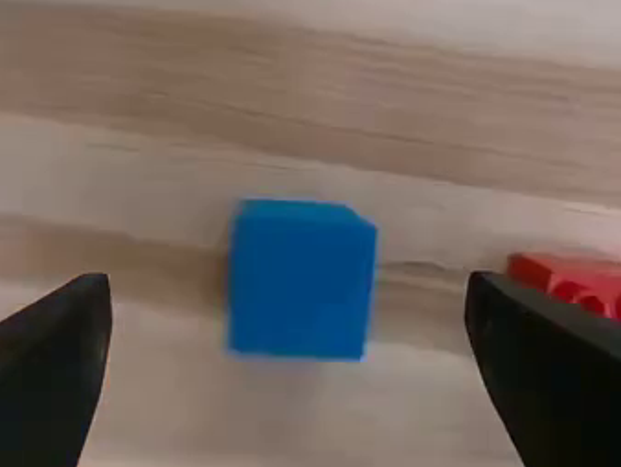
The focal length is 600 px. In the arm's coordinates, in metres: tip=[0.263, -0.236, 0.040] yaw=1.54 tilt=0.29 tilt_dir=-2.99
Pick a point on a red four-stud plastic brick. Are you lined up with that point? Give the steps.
Red four-stud plastic brick: at (618, 291)
Spot straight below the gripper: (295, 276)
Offset right in the image: about 0.075 m
Offset up in the image: about -0.006 m
Image right, in the arm's axes = (cos(yaw), sin(yaw)) = (cos(1.54), sin(1.54)) = (0.031, 1.000)
Image up, in the arm's axes = (-sin(yaw), cos(yaw)) = (-1.000, 0.031)
Move = offset right * image right + offset up * image up = 0.075 * (0.031, 1.000) + (-0.006) * (-1.000, 0.031) = (0.008, 0.075) m
Goal = tip + move = (0.263, -0.236) + (0.008, 0.075) = (0.271, -0.161) m
Distance to move = sqrt(0.008^2 + 0.075^2) = 0.075 m
Lined up (within 0.02 m)? 0.075 >= 0.02, so no
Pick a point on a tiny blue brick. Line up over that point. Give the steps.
Tiny blue brick: at (304, 241)
Spot straight below the gripper: (295, 276)
Offset right in the image: about 0.002 m
Offset up in the image: about 0.007 m
Image right, in the arm's axes = (cos(yaw), sin(yaw)) = (cos(1.54), sin(1.54)) = (0.031, 1.000)
Image up, in the arm's axes = (-sin(yaw), cos(yaw)) = (-1.000, 0.031)
Move = offset right * image right + offset up * image up = 0.002 * (0.031, 1.000) + 0.007 * (-1.000, 0.031) = (-0.007, 0.002) m
Goal = tip + move = (0.263, -0.236) + (-0.007, 0.002) = (0.256, -0.234) m
Distance to move = sqrt((-0.007)^2 + 0.002^2) = 0.007 m
Lined up to begin with (within 0.02 m)? 0.007 < 0.02, so yes
